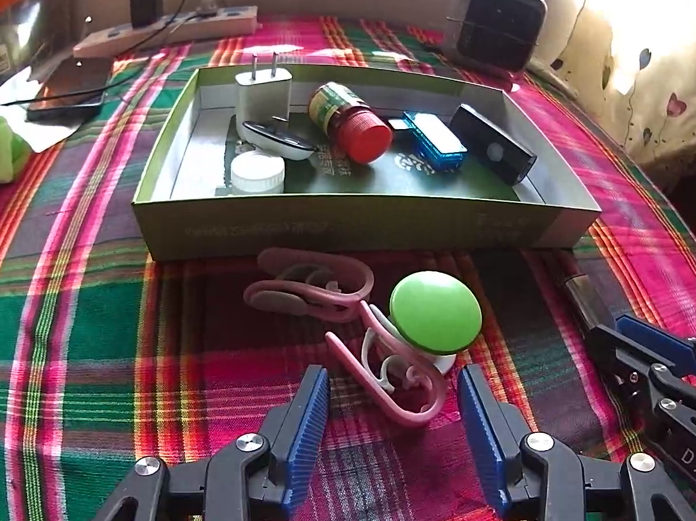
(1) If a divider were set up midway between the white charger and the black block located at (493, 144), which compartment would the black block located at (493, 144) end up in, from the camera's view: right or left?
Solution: right
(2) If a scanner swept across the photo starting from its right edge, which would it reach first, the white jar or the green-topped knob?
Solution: the green-topped knob
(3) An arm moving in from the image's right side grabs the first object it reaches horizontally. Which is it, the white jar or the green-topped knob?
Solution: the green-topped knob
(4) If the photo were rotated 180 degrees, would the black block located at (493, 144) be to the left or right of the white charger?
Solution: left
